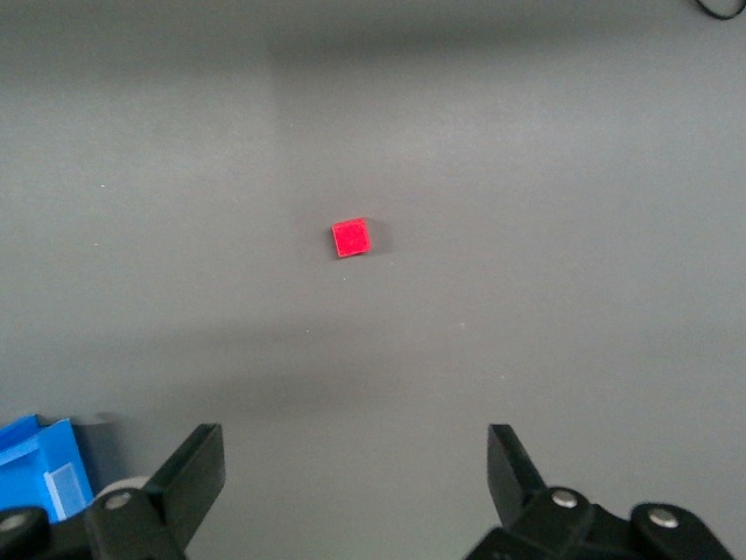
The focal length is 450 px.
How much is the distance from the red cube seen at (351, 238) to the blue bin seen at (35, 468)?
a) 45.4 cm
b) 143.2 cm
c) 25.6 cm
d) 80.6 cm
a)
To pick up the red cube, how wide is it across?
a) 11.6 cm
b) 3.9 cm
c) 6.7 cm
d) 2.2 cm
b)
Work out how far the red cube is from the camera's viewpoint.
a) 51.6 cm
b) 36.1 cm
a)
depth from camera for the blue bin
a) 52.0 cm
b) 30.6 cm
a)
